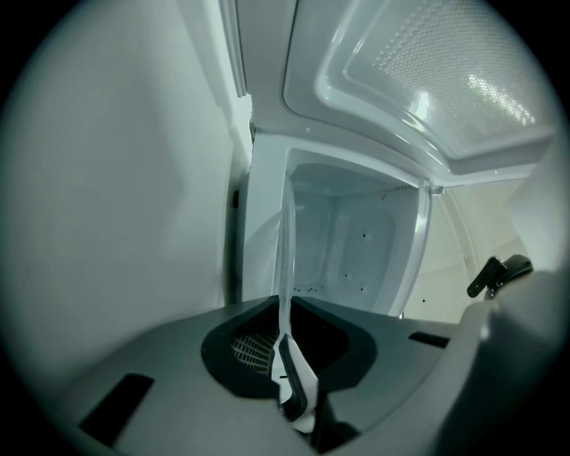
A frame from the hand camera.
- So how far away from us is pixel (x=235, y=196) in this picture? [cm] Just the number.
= 13.1
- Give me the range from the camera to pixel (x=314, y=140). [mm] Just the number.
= 97
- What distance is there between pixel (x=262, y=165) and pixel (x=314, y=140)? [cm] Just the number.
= 4.8
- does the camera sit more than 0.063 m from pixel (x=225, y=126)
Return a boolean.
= true
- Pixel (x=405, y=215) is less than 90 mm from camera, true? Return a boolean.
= false
